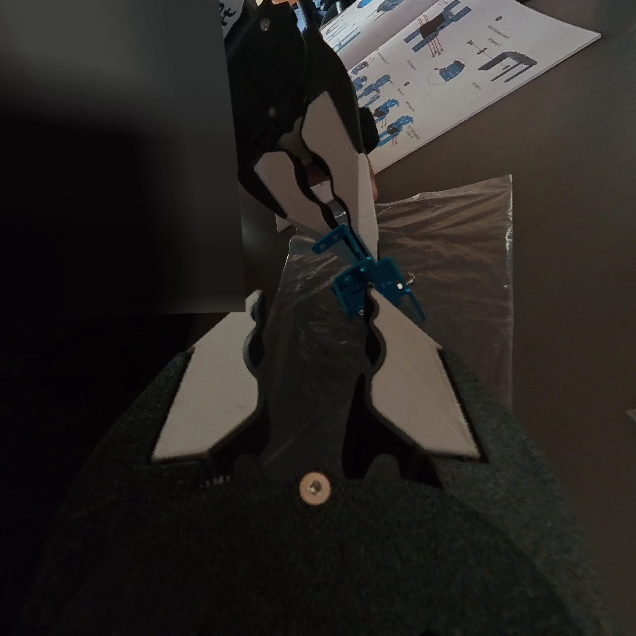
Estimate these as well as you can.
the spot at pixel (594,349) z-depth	12.7 centimeters
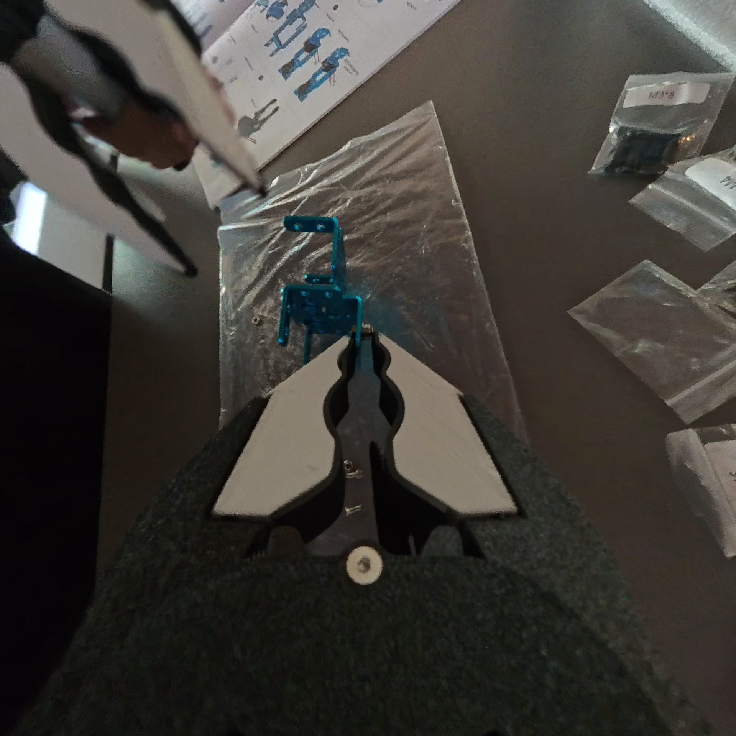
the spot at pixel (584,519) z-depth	6.2 centimeters
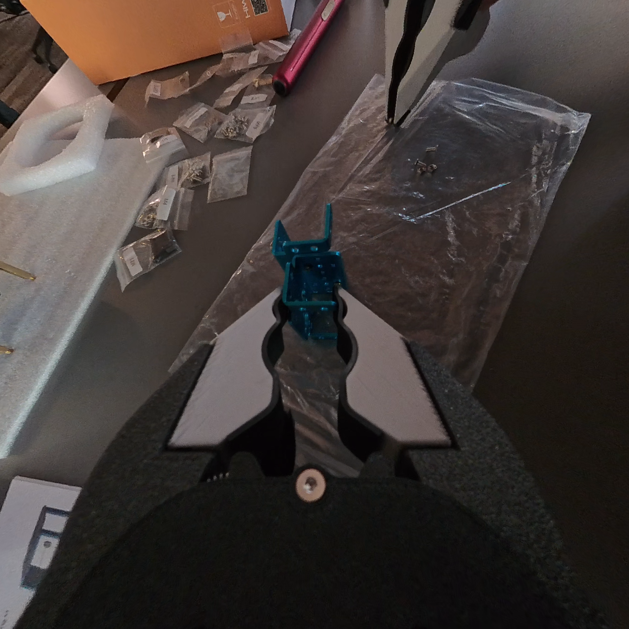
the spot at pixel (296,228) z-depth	20.6 centimeters
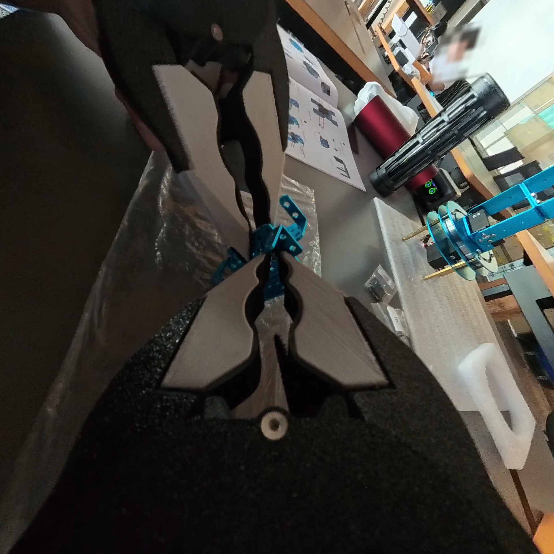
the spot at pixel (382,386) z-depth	6.4 centimeters
